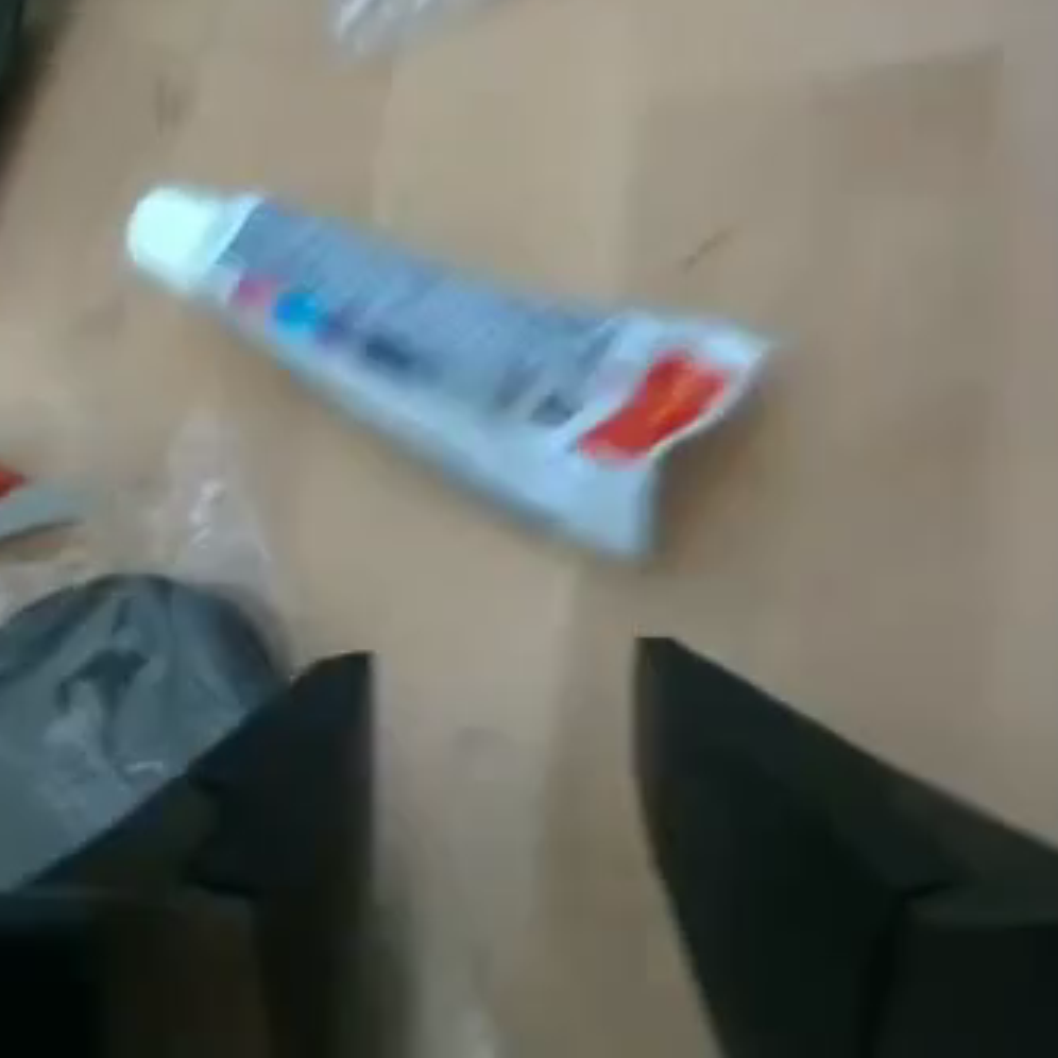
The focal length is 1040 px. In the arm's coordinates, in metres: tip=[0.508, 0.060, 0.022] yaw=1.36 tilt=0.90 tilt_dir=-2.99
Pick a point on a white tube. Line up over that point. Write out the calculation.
White tube: pixel (543, 393)
Going straight down, the gripper lands at: (566, 730)
Offset right in the picture ≈ 0.005 m, after correcting for the viewing angle (in raw pixels, the point is left of the landing spot)
Offset up in the picture ≈ 0.041 m
Picture right, in the arm's axes = (cos(yaw), sin(yaw)) = (cos(1.36), sin(1.36)) = (0.209, 0.978)
Picture up, in the arm's axes = (-sin(yaw), cos(yaw)) = (-0.978, 0.209)
Move = offset right × picture right + offset up × picture up = 0.005 × (0.209, 0.978) + 0.041 × (-0.978, 0.209) = (-0.039, 0.013) m
Goal = tip + move = (0.508, 0.060) + (-0.039, 0.013) = (0.469, 0.073) m
Distance to move = √((-0.039)² + 0.013²) = 0.041 m
Already lined up (within 0.02 m)? 0.041 ≥ 0.02, so no
